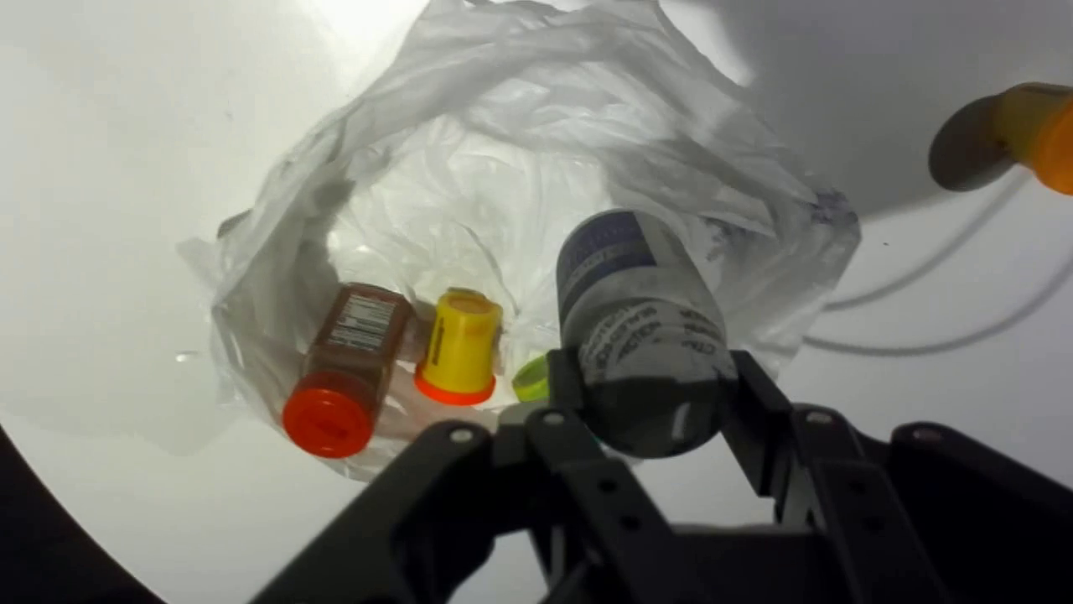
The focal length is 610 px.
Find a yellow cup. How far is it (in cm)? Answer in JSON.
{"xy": [462, 346], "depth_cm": 35.9}
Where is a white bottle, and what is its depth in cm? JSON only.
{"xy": [616, 269], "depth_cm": 16.7}
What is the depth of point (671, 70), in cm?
26.7
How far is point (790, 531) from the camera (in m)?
0.098
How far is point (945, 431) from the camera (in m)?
0.120
